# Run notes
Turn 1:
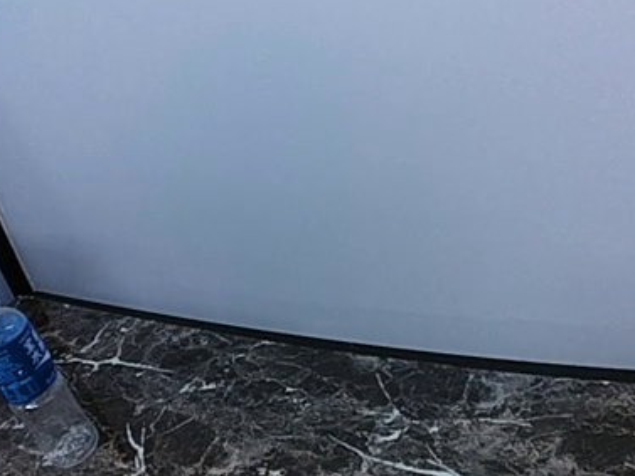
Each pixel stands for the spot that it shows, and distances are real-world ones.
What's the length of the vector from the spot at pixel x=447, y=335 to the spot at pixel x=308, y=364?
15.0 centimetres
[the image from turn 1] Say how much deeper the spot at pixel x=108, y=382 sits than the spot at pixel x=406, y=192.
13.5 centimetres
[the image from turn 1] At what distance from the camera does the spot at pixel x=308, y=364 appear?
60.9 centimetres
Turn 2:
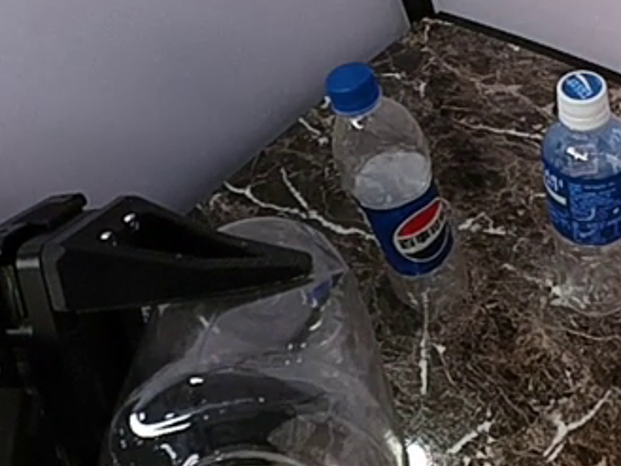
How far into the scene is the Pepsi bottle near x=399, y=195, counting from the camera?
42.7 centimetres
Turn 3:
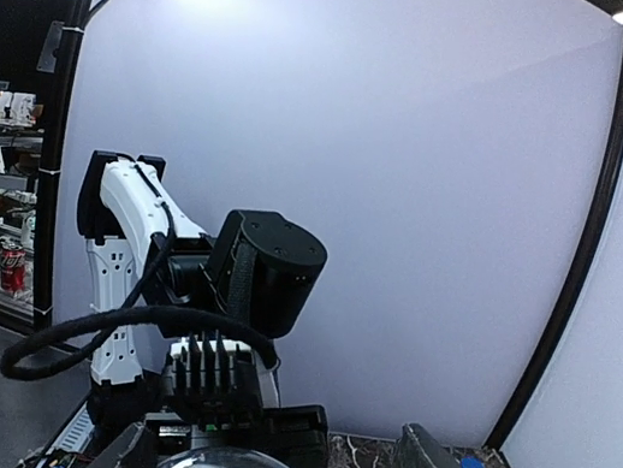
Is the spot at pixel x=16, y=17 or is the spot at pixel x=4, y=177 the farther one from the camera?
the spot at pixel x=4, y=177
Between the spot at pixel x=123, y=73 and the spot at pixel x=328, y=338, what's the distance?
58.2 centimetres
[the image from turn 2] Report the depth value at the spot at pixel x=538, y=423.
43.8 centimetres
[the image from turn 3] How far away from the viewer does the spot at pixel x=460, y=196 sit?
67.9 centimetres
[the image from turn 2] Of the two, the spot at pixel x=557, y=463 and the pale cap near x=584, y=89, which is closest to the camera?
the pale cap near x=584, y=89
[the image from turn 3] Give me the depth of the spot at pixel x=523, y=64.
62.6 centimetres
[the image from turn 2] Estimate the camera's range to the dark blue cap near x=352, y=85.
37.6 centimetres
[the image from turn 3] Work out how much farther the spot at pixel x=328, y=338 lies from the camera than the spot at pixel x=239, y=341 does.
57.8 centimetres
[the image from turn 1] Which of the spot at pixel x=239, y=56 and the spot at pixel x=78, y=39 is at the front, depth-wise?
the spot at pixel x=239, y=56
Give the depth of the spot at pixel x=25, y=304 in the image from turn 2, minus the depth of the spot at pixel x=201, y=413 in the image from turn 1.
-39.4 centimetres
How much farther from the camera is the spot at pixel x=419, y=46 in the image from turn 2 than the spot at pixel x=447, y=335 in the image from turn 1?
19.8 centimetres
